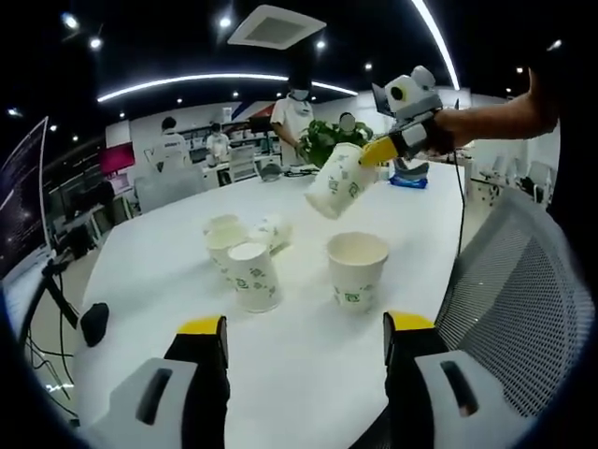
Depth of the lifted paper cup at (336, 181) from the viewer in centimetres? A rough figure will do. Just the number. 22
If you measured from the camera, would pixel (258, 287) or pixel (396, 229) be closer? pixel (258, 287)
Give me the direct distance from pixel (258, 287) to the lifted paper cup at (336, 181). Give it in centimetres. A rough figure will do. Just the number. 16
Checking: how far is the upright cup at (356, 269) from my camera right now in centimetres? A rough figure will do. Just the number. 19
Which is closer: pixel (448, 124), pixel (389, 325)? pixel (389, 325)
